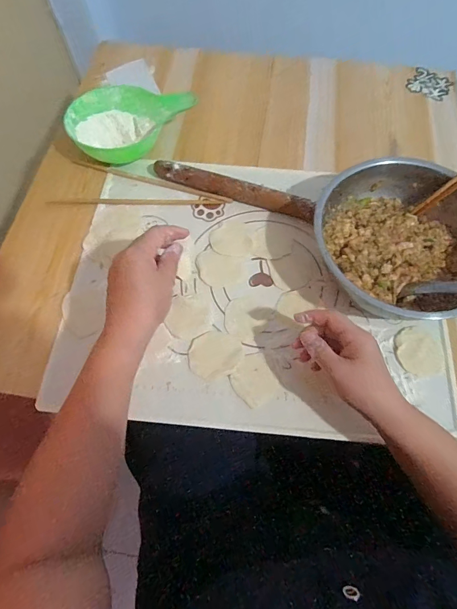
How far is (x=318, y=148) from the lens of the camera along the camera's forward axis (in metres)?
0.598

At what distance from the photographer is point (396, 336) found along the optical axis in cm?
45.8

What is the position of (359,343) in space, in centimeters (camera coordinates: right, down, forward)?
(13.3, 3.9, 35.8)

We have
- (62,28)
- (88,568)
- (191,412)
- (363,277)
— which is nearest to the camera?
(88,568)

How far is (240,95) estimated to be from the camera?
0.634m

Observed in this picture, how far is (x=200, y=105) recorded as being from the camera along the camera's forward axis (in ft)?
2.005

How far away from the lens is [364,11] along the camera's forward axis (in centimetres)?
76.5

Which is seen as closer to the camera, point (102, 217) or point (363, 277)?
point (363, 277)

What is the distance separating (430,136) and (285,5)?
0.555m

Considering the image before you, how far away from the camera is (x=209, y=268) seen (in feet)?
1.643

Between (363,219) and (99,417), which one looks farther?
(363,219)

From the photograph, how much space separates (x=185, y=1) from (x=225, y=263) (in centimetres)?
87.4

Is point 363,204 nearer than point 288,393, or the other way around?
point 288,393

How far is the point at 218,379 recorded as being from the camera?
1.440 feet

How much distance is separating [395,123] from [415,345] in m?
0.411

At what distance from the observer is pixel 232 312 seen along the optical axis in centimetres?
47.5

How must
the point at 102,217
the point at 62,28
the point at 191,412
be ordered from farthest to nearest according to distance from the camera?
1. the point at 62,28
2. the point at 102,217
3. the point at 191,412

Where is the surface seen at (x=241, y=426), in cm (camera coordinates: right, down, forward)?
(1.5, 14.1, 41.5)

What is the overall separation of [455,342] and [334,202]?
0.243m

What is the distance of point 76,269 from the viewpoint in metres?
0.508

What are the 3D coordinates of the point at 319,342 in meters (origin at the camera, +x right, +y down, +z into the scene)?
(0.096, 0.040, 0.373)

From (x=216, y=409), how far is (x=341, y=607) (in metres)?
0.239

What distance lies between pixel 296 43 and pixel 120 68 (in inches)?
20.61
